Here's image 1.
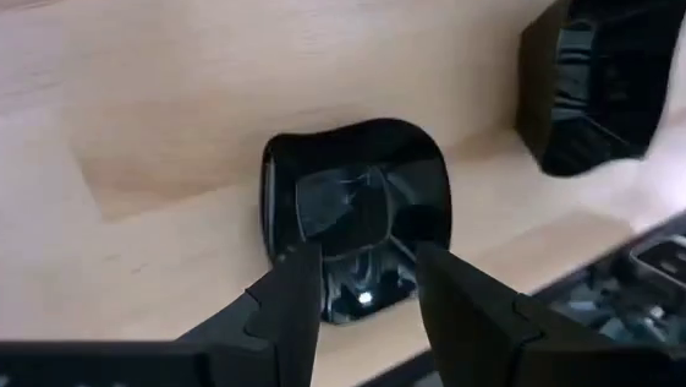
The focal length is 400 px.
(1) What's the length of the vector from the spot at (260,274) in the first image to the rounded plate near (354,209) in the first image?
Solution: Approximately 5.6 cm.
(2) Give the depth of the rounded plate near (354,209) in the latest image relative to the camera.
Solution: That's 15.1 cm.
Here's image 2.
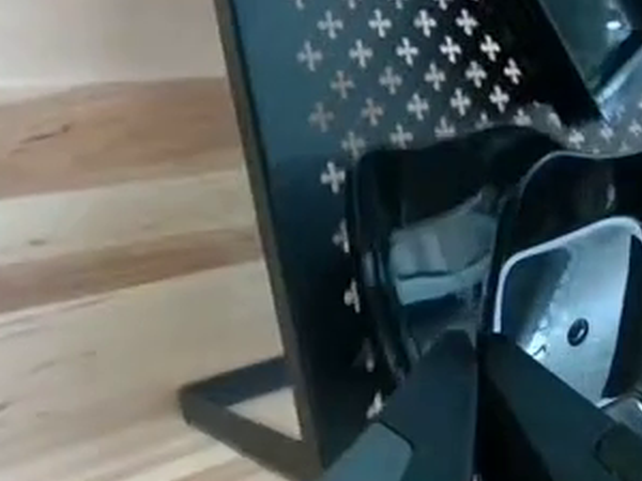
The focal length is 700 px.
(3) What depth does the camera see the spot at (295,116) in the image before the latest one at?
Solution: The spot at (295,116) in the image before the latest one sits about 15.8 cm away.
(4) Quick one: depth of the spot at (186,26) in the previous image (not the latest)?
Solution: 13.1 cm from the camera.
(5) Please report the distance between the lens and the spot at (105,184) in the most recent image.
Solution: Maybe 31.0 cm.
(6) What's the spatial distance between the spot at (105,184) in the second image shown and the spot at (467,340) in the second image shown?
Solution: The distance is about 24.0 cm.
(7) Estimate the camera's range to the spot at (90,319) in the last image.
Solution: Roughly 30.4 cm from the viewpoint.
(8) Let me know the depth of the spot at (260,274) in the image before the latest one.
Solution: The depth is 17.5 cm.
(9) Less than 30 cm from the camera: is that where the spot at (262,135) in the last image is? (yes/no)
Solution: Yes
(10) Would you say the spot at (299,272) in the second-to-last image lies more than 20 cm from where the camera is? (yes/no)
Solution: No
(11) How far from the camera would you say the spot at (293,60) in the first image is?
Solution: That's 15.0 cm.
